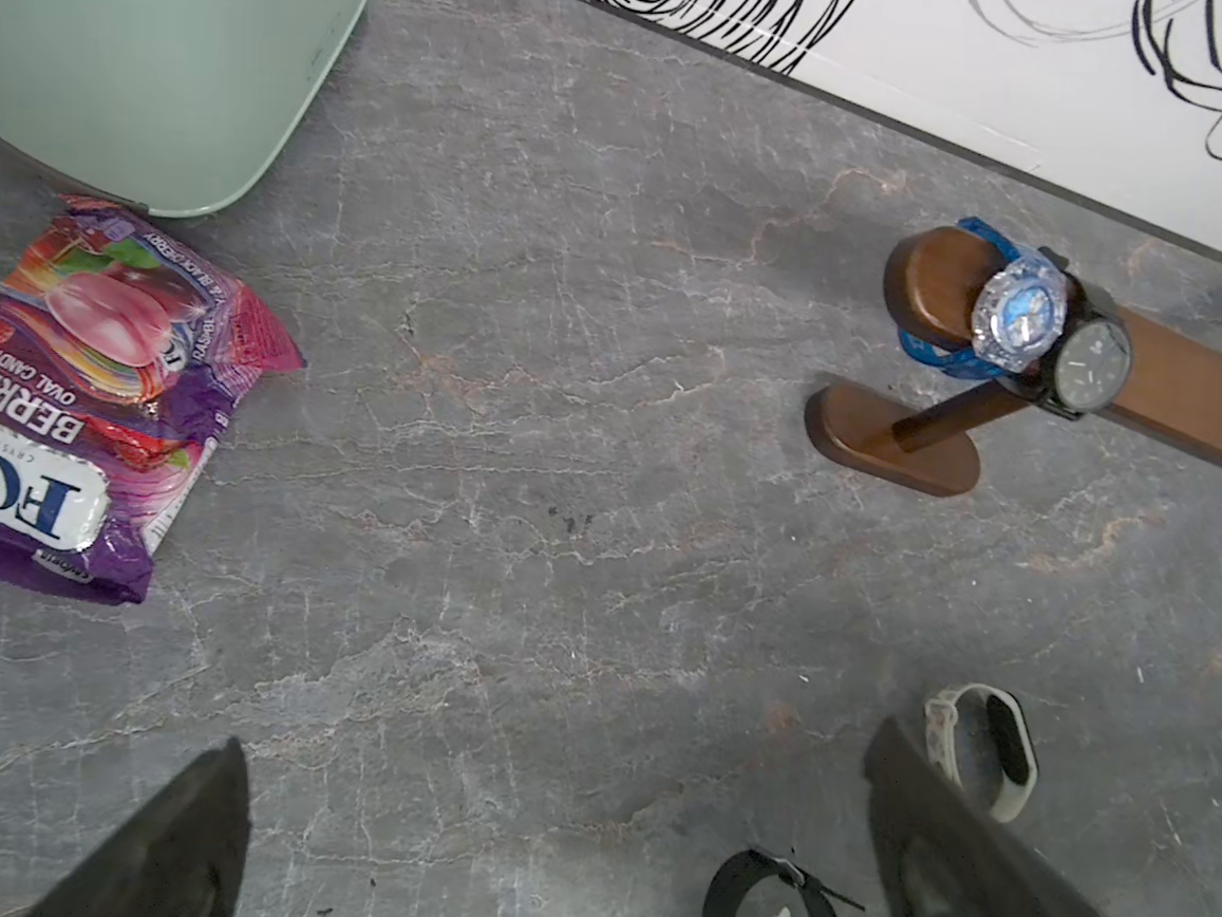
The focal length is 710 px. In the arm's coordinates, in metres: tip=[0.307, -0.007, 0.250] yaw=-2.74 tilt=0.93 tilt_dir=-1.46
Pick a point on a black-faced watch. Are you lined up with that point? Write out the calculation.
Black-faced watch: pixel (1094, 363)
Where the gripper would land if lowered vertically: (349, 726)
Gap right in the picture ≈ 0.294 m
Gap up in the picture ≈ 0.139 m
Picture right, in the arm's axes = (cos(yaw), sin(yaw)) = (cos(-2.74), sin(-2.74)) = (-0.920, -0.391)
Picture up, in the arm's axes = (-sin(yaw), cos(yaw)) = (0.391, -0.920)
Move = gap right × picture right + gap up × picture up = 0.294 × (-0.920, -0.391) + 0.139 × (0.391, -0.920) = (-0.216, -0.243) m
Target = tip + move = (0.307, -0.007) + (-0.216, -0.243) = (0.091, -0.250) m
Distance to move = √((-0.216)² + (-0.243)²) = 0.325 m
Lined up (within 0.02 m)? 0.325 ≥ 0.02, so no
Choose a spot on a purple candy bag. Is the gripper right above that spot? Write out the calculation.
Purple candy bag: pixel (37, 415)
Where the gripper would land if lowered vertically: (349, 726)
Gap right in the picture ≈ -0.129 m
Gap up in the picture ≈ 0.103 m
Picture right, in the arm's axes = (cos(yaw), sin(yaw)) = (cos(-2.74), sin(-2.74)) = (-0.920, -0.391)
Picture up, in the arm's axes = (-sin(yaw), cos(yaw)) = (0.391, -0.920)
Move = gap right × picture right + gap up × picture up = -0.129 × (-0.920, -0.391) + 0.103 × (0.391, -0.920) = (0.159, -0.044) m
Target = tip + move = (0.307, -0.007) + (0.159, -0.044) = (0.466, -0.051) m
Distance to move = √(0.159² + (-0.044)²) = 0.165 m
Lined up (within 0.02 m)? 0.165 ≥ 0.02, so no
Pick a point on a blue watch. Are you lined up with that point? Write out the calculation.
Blue watch: pixel (1022, 306)
Where the gripper would land if lowered vertically: (349, 726)
Gap right in the picture ≈ 0.242 m
Gap up in the picture ≈ 0.153 m
Picture right, in the arm's axes = (cos(yaw), sin(yaw)) = (cos(-2.74), sin(-2.74)) = (-0.920, -0.391)
Picture up, in the arm's axes = (-sin(yaw), cos(yaw)) = (0.391, -0.920)
Move = gap right × picture right + gap up × picture up = 0.242 × (-0.920, -0.391) + 0.153 × (0.391, -0.920) = (-0.163, -0.235) m
Target = tip + move = (0.307, -0.007) + (-0.163, -0.235) = (0.144, -0.242) m
Distance to move = √((-0.163)² + (-0.235)²) = 0.286 m
Lined up (within 0.02 m)? 0.286 ≥ 0.02, so no
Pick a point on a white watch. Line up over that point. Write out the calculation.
White watch: pixel (984, 745)
Where the gripper would land if lowered vertically: (349, 726)
Gap right in the picture ≈ 0.364 m
Gap up in the picture ≈ -0.013 m
Picture right, in the arm's axes = (cos(yaw), sin(yaw)) = (cos(-2.74), sin(-2.74)) = (-0.920, -0.391)
Picture up, in the arm's axes = (-sin(yaw), cos(yaw)) = (0.391, -0.920)
Move = gap right × picture right + gap up × picture up = 0.364 × (-0.920, -0.391) + (-0.013) × (0.391, -0.920) = (-0.340, -0.130) m
Target = tip + move = (0.307, -0.007) + (-0.340, -0.130) = (-0.033, -0.137) m
Distance to move = √((-0.340)² + (-0.130)²) = 0.364 m
Lined up before the move (within 0.02 m)? 0.364 ≥ 0.02, so no
